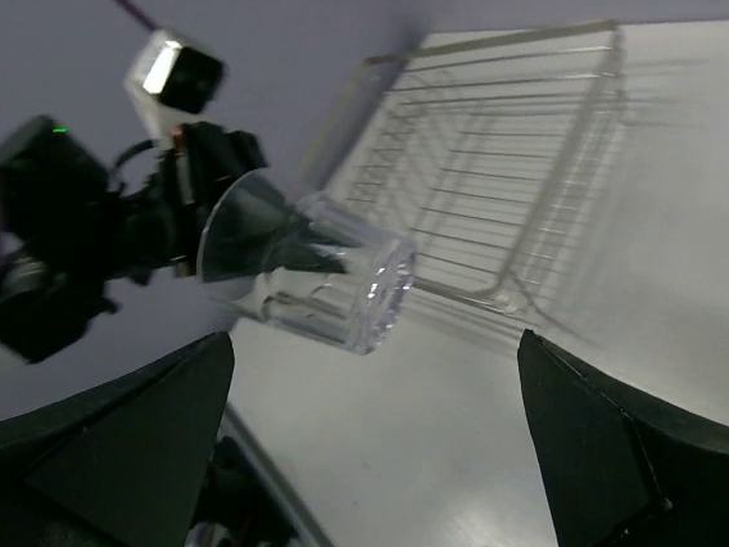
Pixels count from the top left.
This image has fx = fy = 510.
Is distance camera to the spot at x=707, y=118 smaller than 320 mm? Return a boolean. false
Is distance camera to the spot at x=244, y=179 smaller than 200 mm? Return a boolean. false
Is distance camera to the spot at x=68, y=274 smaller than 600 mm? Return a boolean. true
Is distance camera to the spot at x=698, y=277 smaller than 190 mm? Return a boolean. false
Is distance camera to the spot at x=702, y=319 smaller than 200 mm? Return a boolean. false
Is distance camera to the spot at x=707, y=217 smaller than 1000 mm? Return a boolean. true
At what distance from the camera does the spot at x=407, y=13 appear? approximately 881 mm
